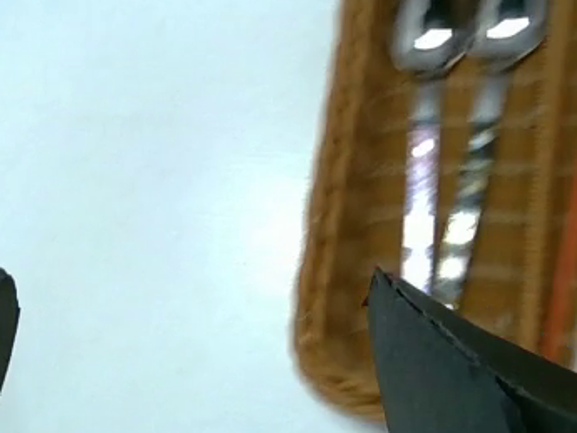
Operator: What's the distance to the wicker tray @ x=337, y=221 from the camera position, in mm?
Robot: 324 mm.
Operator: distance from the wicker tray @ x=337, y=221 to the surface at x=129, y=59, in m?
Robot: 0.217 m.
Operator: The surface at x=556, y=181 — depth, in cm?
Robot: 35.2 cm.
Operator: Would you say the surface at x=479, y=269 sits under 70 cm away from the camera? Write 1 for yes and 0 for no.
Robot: 1
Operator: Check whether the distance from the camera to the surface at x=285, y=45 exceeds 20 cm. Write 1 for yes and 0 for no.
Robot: 1
